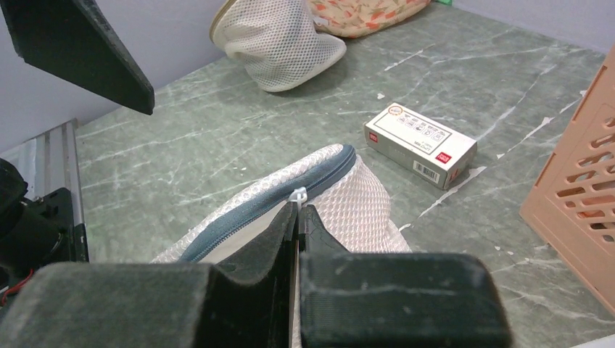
- will need to grip the small box at (x=430, y=148), how wide is it
Round it.
- 6 centimetres
- What is the longest dimension of the small box at (x=430, y=148)? Round it.
- 11 centimetres
- Of the two, the basket at (x=566, y=212) and the zipper at (x=310, y=190), which one is farther back?
- the basket
